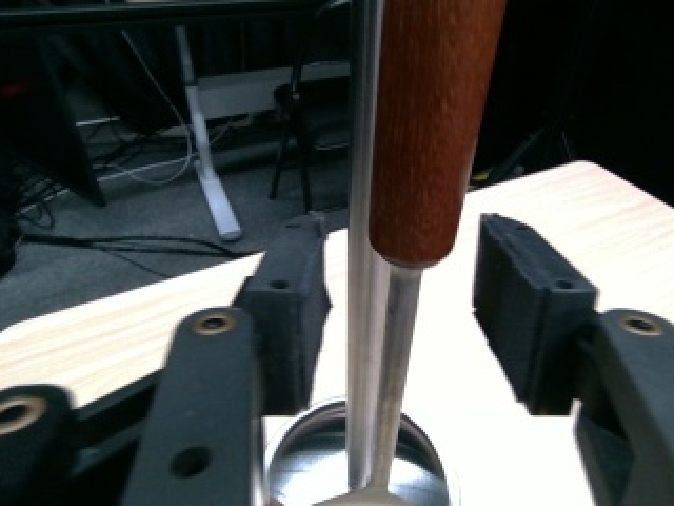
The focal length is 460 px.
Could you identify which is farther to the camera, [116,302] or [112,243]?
[112,243]

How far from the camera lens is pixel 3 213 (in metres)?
1.58

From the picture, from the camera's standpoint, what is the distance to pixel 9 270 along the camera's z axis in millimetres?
1481

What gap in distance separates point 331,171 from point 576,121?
3.061 ft

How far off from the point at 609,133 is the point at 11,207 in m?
1.99

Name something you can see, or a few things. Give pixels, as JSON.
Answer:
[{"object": "pole", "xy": [363, 211]}]

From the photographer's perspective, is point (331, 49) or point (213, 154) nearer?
point (331, 49)

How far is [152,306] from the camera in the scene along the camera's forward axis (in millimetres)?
472

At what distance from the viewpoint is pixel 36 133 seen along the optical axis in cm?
156.2

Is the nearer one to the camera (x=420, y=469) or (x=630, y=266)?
(x=420, y=469)

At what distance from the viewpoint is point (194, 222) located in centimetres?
167.3

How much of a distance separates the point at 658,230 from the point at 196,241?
4.451ft

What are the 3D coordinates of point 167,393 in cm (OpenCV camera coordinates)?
(-2.2, 1.9, 6.2)

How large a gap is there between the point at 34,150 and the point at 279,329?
193.1cm

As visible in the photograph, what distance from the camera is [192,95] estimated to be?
1.60 metres

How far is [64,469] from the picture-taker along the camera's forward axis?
0.203 ft

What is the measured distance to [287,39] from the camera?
1.96m

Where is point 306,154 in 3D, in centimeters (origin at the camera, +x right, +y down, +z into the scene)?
(-8.9, -29.4, 138.5)
